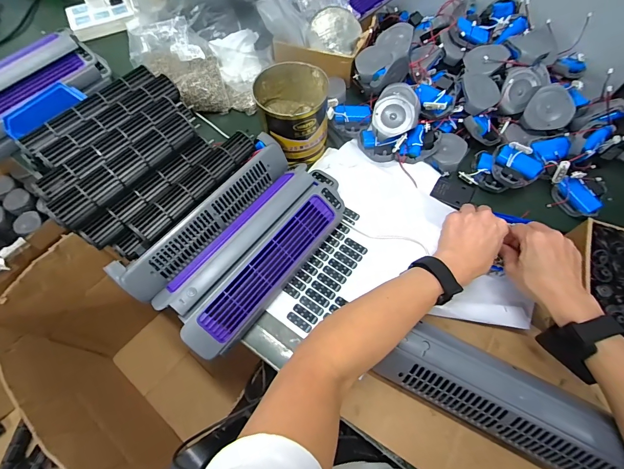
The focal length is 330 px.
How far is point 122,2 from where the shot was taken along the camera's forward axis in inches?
30.39

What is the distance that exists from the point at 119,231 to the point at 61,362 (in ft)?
1.85

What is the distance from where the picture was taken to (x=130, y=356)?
1051 mm

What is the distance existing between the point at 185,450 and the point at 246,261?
28.2cm

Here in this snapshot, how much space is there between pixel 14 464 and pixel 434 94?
1.34 meters

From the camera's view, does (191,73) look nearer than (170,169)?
No

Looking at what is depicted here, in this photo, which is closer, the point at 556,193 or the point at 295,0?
the point at 556,193

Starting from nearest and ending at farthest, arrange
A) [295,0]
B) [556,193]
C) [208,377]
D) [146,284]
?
[146,284] < [556,193] < [295,0] < [208,377]

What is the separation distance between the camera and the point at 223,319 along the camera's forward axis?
441 millimetres

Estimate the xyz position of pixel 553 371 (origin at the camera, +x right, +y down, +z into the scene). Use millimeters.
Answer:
(327, 186, 453)

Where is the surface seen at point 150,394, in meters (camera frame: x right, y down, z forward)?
(-0.494, 0.489, 1.023)

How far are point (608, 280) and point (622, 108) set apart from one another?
1.065 ft

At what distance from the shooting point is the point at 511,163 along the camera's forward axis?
21.85 inches

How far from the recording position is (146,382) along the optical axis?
1034mm

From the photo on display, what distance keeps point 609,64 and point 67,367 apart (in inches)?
54.35

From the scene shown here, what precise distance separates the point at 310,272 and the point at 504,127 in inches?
17.99

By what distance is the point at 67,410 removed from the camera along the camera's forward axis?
690 mm

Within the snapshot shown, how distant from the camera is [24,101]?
0.59 m

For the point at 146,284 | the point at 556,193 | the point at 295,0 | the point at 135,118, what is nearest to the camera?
the point at 146,284

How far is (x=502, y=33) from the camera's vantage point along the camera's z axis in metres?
0.64

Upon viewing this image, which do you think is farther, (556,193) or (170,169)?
(556,193)

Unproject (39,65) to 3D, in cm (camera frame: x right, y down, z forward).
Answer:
(-49.0, -30.3, 60.1)

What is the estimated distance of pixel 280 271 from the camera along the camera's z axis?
1.576 feet
